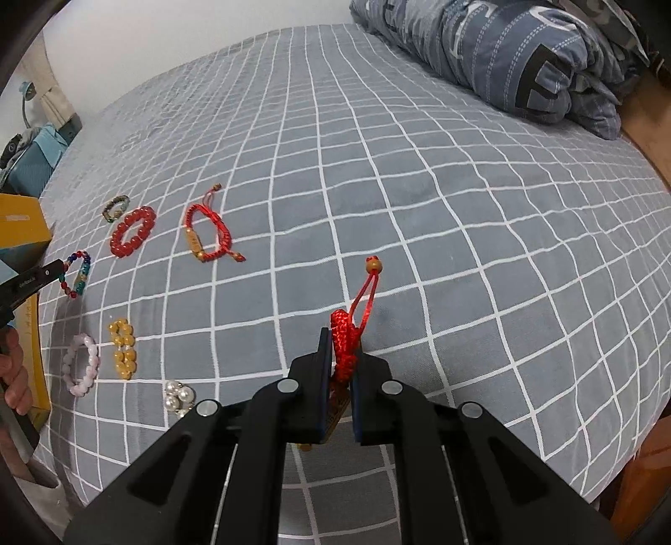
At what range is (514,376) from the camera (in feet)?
0.42

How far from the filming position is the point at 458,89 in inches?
14.95

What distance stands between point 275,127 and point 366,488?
1.287 feet

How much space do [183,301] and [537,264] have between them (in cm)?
28.1

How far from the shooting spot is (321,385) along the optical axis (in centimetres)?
7.5

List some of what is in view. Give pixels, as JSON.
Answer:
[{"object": "folded blue duvet", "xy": [524, 55]}, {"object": "yellow bead bracelet", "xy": [123, 348]}, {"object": "red cord bracelet", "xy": [350, 336]}, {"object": "pink bracelet", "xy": [81, 365]}]

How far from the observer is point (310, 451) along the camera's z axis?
121 millimetres

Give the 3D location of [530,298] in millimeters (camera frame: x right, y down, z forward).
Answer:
(135, 18, 150)

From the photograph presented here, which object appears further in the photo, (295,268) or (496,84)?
(496,84)

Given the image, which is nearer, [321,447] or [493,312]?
[321,447]

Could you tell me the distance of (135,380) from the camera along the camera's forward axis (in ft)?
0.47

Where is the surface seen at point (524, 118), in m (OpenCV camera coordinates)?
(0.302, -0.256, 0.291)

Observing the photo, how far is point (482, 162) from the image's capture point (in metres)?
0.22

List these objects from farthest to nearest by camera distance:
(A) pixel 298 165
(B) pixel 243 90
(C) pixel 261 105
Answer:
(B) pixel 243 90
(C) pixel 261 105
(A) pixel 298 165

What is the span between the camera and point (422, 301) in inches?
6.39

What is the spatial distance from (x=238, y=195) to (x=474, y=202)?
217 millimetres

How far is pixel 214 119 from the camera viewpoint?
37.6 cm

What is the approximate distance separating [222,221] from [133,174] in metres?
0.30
